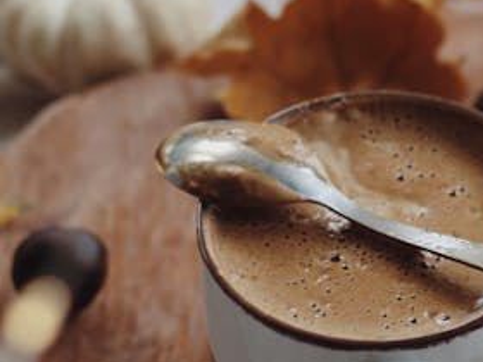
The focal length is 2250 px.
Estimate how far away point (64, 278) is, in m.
0.588
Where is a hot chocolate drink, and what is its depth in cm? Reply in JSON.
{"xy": [397, 187], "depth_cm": 54.0}
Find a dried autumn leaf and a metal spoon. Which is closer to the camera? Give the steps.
Dried autumn leaf: at (332, 37), depth ≈ 65.0 cm
Metal spoon: at (306, 183), depth ≈ 52.6 cm
Comparison: 52.6 < 65.0
Closer: metal spoon
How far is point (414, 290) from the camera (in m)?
0.509
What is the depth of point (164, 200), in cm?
63.1
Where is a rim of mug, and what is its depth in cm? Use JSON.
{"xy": [420, 338], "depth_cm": 48.7}
